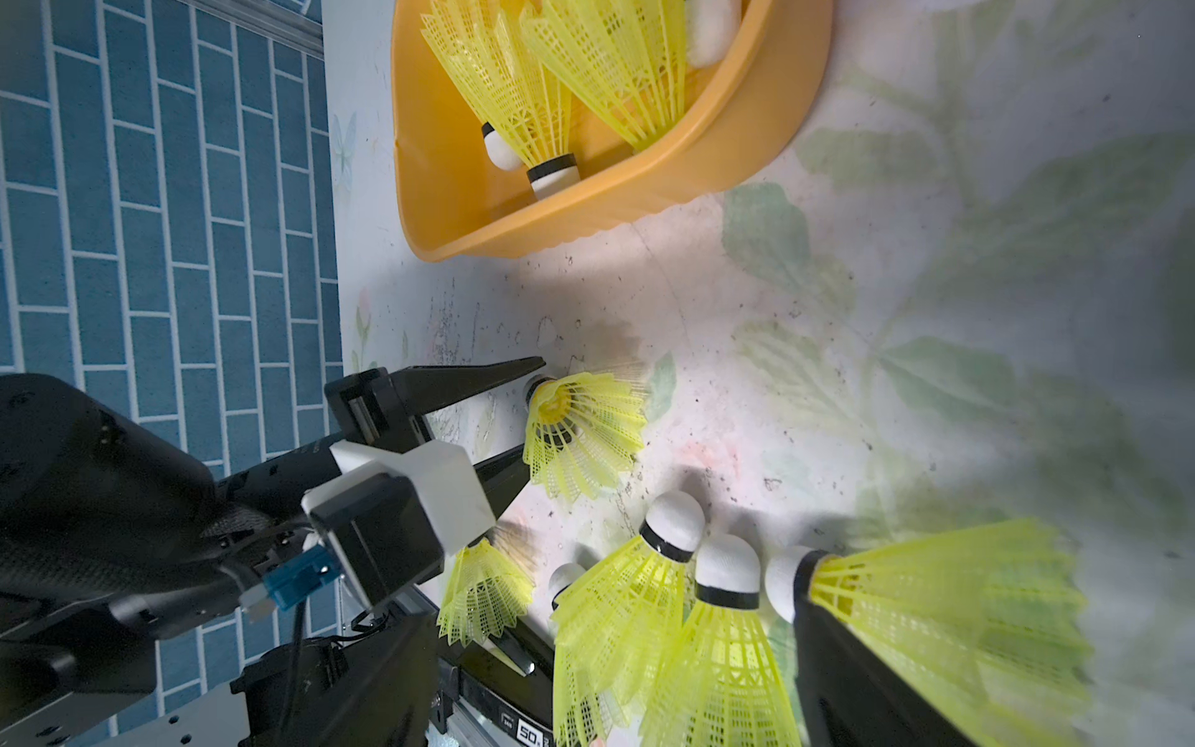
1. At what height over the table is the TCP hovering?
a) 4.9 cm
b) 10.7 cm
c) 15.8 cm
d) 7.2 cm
b
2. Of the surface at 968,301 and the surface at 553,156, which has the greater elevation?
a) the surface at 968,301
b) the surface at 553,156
b
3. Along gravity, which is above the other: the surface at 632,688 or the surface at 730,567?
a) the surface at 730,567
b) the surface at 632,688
b
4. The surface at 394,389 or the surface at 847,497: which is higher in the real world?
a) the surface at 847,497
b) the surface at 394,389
b
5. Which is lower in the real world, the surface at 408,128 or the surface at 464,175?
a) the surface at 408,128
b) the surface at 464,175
b
